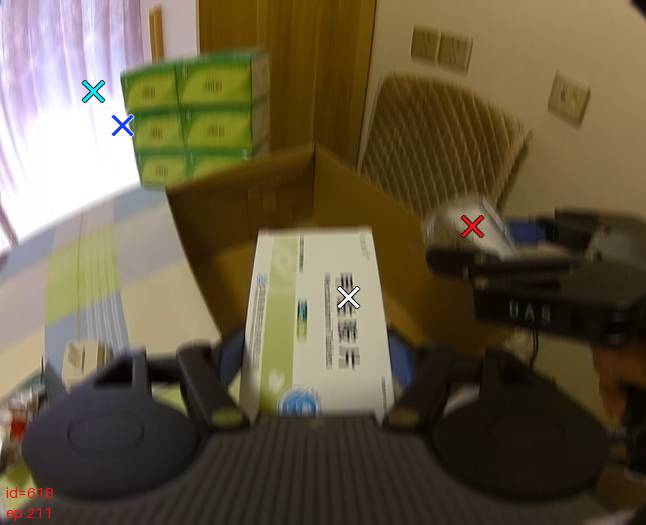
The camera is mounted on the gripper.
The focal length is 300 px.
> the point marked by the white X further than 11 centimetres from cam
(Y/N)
Y
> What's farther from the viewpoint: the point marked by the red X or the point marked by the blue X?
point marked by the blue X
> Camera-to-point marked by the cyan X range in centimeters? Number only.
86.0
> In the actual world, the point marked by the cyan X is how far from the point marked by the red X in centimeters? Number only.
142.5
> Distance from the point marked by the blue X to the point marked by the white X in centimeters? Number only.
140.4
